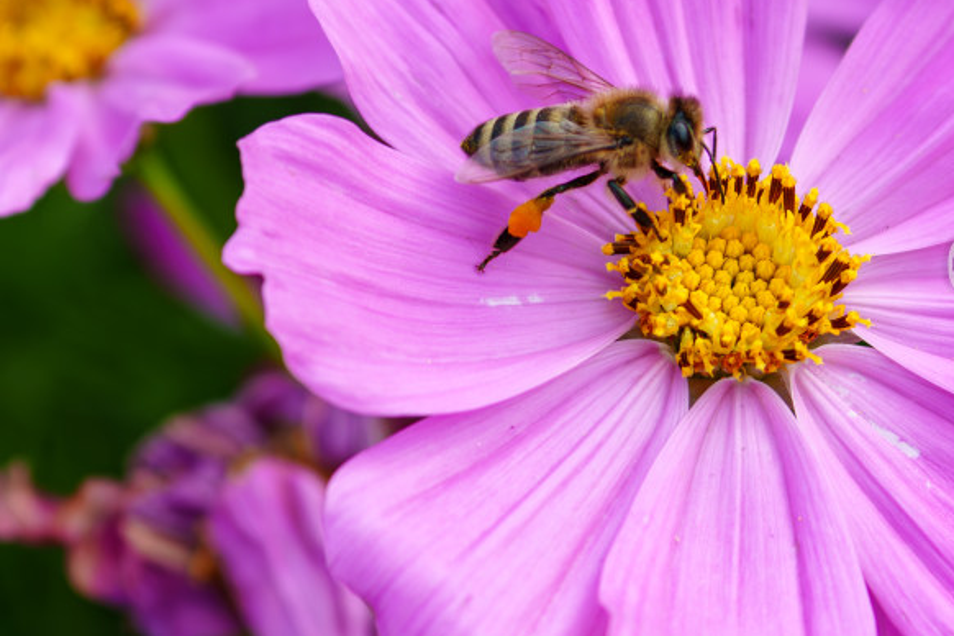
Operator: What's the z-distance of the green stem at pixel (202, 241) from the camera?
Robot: 15.0 cm
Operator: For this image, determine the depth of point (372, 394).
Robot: 11.5 cm
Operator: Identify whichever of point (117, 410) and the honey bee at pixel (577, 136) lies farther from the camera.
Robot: Point (117, 410)
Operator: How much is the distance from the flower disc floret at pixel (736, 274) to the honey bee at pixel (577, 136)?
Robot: 1.2 cm
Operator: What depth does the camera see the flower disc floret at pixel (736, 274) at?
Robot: 13.1 cm
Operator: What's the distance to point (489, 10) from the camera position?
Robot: 12.9 cm
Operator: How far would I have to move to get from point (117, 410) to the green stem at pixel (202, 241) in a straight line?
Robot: 3.8 cm
